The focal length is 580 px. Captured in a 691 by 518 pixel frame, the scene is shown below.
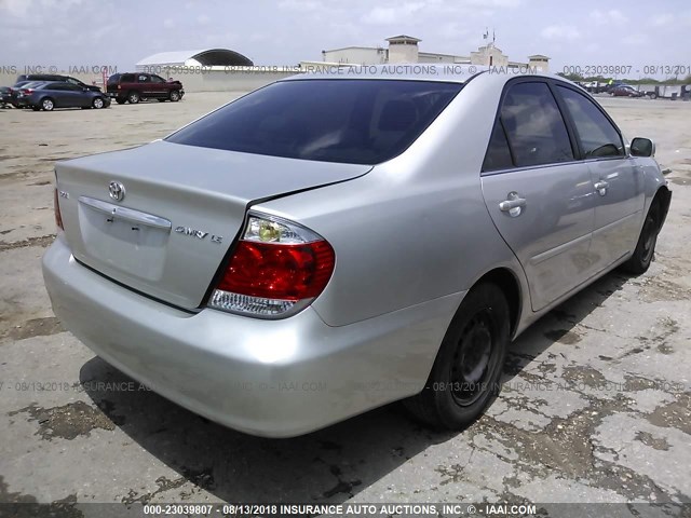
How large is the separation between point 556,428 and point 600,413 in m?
0.31

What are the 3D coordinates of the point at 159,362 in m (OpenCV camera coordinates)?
(-0.69, 0.38, 2.14)

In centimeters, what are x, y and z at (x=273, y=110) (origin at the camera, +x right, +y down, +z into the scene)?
(-38, -78, 304)

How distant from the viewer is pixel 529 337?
3871 millimetres

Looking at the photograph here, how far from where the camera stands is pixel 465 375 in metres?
2.77

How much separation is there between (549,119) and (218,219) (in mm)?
2261

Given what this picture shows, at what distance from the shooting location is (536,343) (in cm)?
378

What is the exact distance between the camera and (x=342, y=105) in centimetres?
289

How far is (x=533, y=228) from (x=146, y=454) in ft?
6.91

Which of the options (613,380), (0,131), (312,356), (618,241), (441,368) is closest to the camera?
(312,356)

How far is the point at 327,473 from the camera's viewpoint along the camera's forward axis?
2.47m

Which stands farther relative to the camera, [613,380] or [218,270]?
[613,380]

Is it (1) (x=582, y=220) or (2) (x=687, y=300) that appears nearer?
(1) (x=582, y=220)

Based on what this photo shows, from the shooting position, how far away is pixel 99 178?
2.45 meters

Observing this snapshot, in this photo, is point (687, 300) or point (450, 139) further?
point (687, 300)

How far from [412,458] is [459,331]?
60 centimetres

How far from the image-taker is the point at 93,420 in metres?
2.82

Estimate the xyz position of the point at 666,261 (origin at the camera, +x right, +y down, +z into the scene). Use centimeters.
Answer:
(310, 3, 561)

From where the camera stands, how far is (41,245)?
18.1 ft

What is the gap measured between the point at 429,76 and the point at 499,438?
1830mm

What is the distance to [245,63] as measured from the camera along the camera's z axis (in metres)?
69.5

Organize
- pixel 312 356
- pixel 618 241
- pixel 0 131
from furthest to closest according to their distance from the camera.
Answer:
pixel 0 131, pixel 618 241, pixel 312 356

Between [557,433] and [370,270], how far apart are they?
142cm
